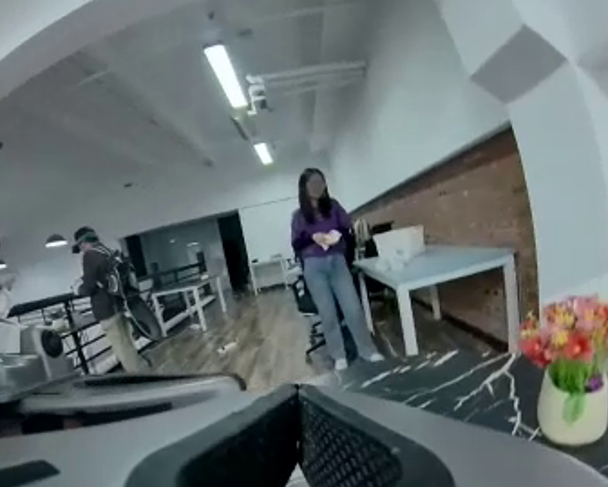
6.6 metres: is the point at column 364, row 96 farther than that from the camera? Nope
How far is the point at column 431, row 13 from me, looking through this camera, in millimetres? 1352 millimetres
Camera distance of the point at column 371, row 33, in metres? 2.240 metres
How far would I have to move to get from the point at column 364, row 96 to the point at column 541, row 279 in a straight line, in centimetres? 271.6 centimetres
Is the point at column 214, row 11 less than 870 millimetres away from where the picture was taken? Nope
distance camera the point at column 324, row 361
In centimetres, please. 233.1 centimetres
